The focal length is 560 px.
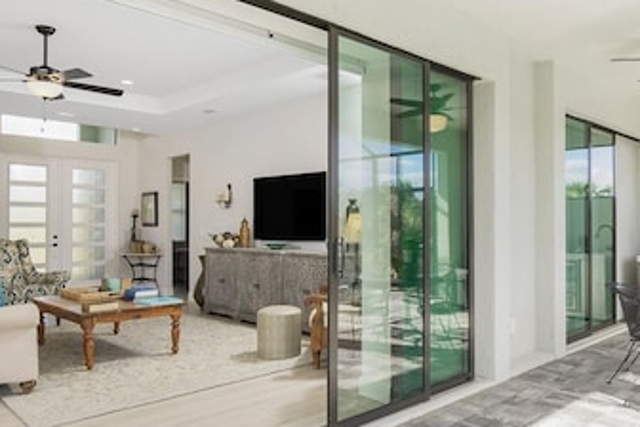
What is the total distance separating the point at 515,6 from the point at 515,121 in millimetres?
1234

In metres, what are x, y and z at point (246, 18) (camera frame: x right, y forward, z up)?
(-0.41, 3.43, 1.15)

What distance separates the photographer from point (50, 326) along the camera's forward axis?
7076 mm

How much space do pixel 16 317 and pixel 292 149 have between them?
4.02 meters

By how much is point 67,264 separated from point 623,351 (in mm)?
8673

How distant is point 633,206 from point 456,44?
4.52 m

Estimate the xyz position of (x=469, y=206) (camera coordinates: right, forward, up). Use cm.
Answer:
(117, 422, 5)

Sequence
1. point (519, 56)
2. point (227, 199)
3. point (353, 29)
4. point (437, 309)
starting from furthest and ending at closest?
point (227, 199) > point (519, 56) > point (437, 309) > point (353, 29)

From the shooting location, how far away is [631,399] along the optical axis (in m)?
3.62

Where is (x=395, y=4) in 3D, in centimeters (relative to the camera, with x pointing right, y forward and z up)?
(49, 353, 131)

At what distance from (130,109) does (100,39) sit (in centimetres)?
240

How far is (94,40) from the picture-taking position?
5911 mm

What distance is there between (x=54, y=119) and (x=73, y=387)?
18.8 feet

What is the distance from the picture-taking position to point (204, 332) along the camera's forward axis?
258 inches

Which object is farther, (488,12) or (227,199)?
(227,199)

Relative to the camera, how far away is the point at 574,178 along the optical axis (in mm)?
5655

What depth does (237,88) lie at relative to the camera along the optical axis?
6.95 m

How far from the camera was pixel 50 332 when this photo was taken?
668 centimetres

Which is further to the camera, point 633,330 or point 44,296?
point 44,296

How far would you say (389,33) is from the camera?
348cm

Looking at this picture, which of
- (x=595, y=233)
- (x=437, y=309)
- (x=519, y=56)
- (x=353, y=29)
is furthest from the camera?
(x=595, y=233)

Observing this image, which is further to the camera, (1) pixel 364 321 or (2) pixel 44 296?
(2) pixel 44 296

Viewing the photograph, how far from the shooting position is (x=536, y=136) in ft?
16.7
